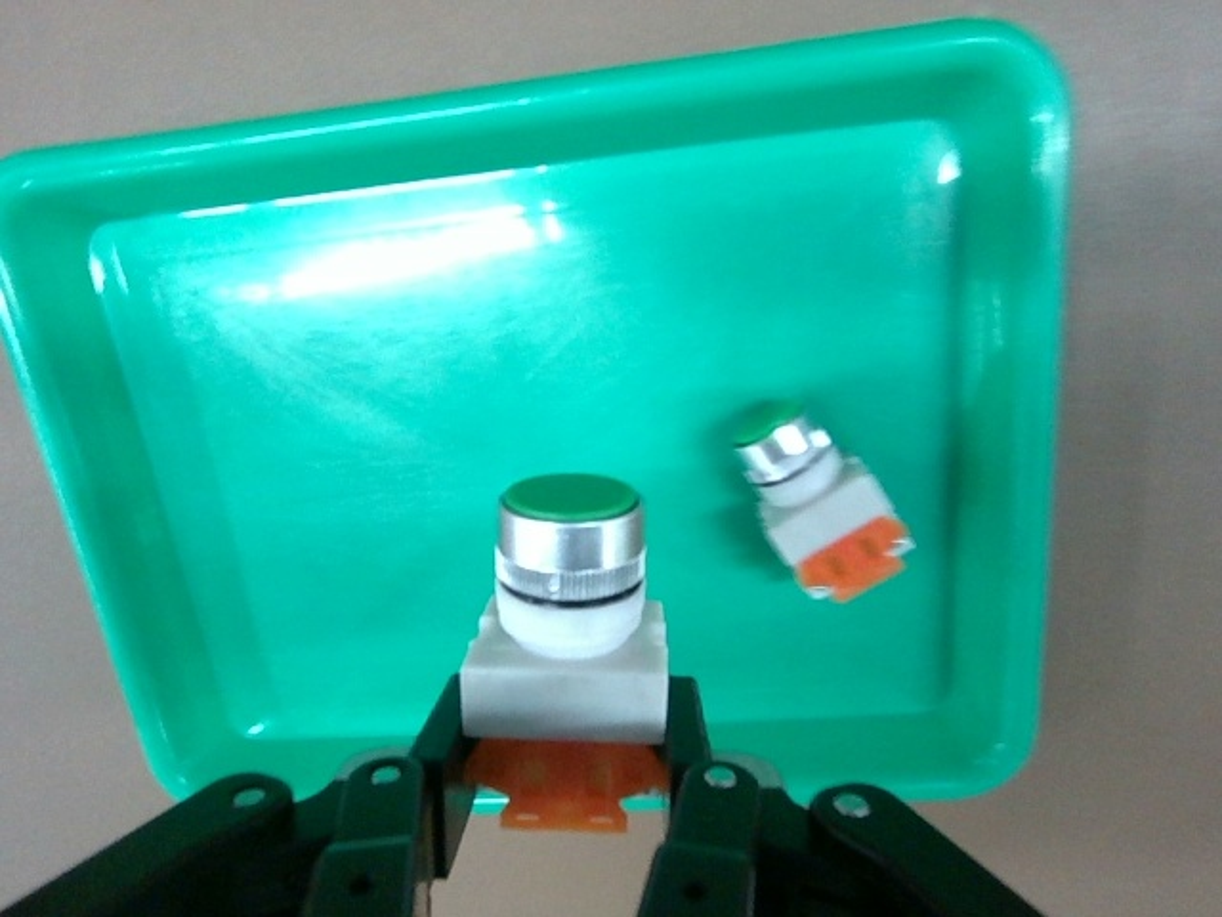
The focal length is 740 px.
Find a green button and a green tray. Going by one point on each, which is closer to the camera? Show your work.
Green button: pixel (554, 497), depth ≈ 13.6 cm
Green tray: pixel (298, 335), depth ≈ 26.0 cm
Comparison: 13.6 < 26.0
Answer: green button
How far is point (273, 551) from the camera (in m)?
0.286
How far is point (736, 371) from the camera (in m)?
0.253
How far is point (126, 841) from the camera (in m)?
0.098
